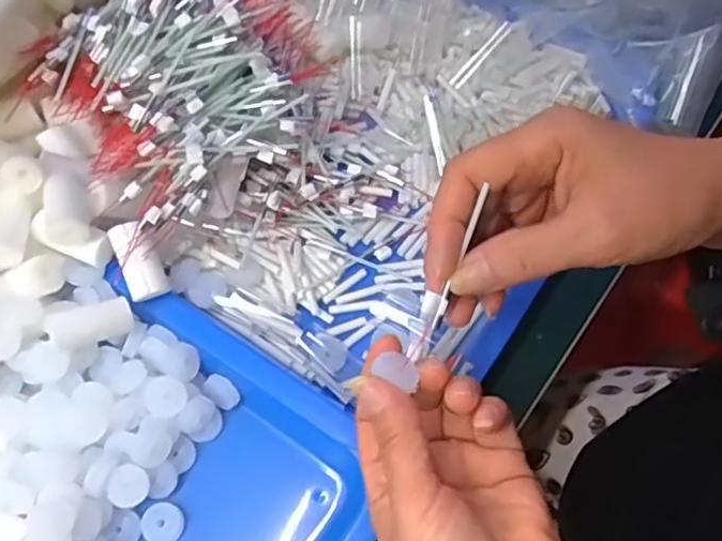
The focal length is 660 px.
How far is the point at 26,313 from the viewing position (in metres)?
0.350

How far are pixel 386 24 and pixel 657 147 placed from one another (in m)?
0.212

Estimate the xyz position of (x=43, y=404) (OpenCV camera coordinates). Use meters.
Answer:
(-0.163, 0.069, 0.337)

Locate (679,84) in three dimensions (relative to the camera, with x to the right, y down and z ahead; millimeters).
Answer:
(181, -105, 381)

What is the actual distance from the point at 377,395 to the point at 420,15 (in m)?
0.273

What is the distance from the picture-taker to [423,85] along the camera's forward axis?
424mm

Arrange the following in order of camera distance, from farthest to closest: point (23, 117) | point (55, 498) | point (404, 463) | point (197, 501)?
point (23, 117)
point (197, 501)
point (55, 498)
point (404, 463)

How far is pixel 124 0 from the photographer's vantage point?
0.379 m

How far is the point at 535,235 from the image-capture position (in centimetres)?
25.9

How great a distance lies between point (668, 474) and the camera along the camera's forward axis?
0.388 m

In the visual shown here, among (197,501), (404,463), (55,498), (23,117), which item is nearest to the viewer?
(404,463)

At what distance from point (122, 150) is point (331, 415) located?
0.185 m

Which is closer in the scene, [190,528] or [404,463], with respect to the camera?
[404,463]

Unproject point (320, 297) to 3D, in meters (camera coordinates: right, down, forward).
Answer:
(-0.023, 0.016, 0.387)

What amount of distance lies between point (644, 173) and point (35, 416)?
1.014 ft

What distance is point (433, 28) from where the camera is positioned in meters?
0.431

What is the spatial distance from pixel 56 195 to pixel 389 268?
18.4cm

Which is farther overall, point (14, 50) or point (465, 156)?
point (14, 50)

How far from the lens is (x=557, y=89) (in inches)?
16.34

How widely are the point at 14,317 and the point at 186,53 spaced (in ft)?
0.552

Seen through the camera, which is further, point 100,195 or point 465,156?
point 100,195

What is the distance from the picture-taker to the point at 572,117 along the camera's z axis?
265 millimetres

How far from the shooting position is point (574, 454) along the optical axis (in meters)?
0.490
